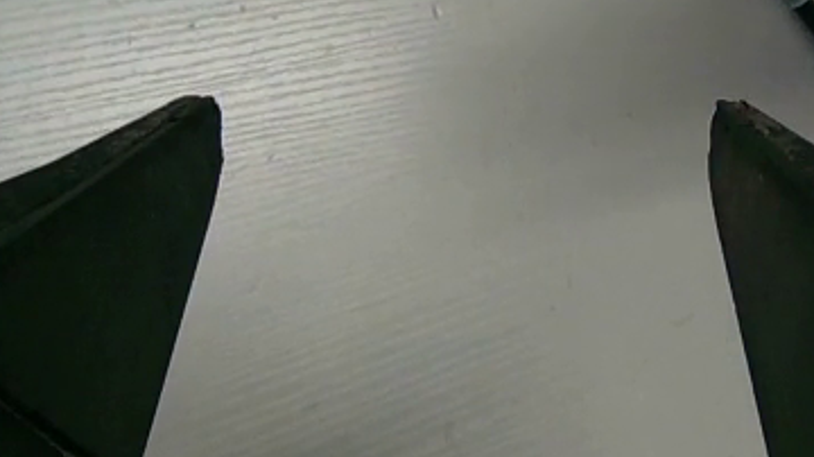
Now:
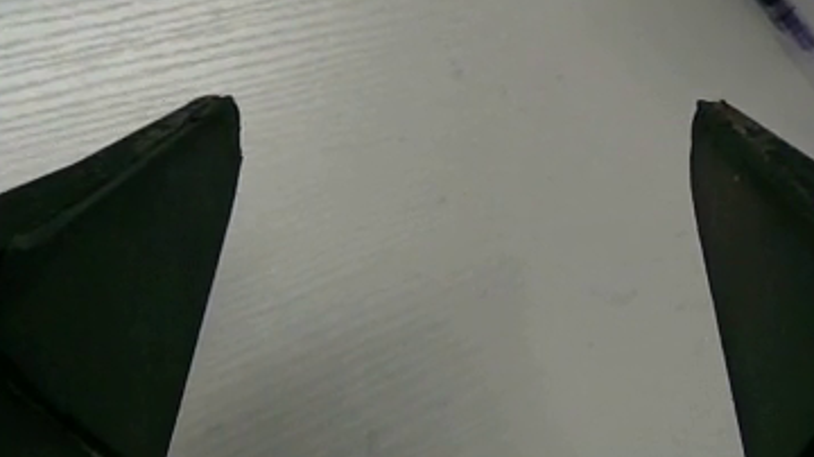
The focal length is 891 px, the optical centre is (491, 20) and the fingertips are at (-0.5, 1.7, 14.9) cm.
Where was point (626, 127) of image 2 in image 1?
[690, 163]
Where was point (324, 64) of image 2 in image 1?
[416, 96]
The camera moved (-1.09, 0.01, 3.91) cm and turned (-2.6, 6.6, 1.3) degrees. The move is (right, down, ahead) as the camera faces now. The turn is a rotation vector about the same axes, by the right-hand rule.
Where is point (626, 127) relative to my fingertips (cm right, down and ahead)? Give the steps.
Same point in image 1: (690, 163)
Lens distortion: small
With the camera's turn undone = (690, 163) rotated by (2.6, -6.6, -1.3) degrees = (586, 116)
Shift in x = 586 - 626 = -40 px
Pixels from centre = 586 - 491 = 95 px
Depth = (focal length × move right - pixels from centre × move ahead) / shift = (891 × (-1.09) - 95 × 3.91) / (-40) = (-971.19 - 371.45) / (-40) = -1342.64 / (-40) = 33.6 cm
Right of the camera = (x - centre x) × depth / focal length = (626 - 491) × 33.6 / 891 = 5.1 cm
Down from the camera = (y - centre y) × depth / focal length = (127 - 20) × 33.6 / 891 = 4.0 cm
From the fingertips = (right, down, depth) - fingertips = (5.1, 4.0, 33.6) - (-0.5, 1.7, 14.9) = (5.6, 2.3, 18.7) cm
Between the fingers? no
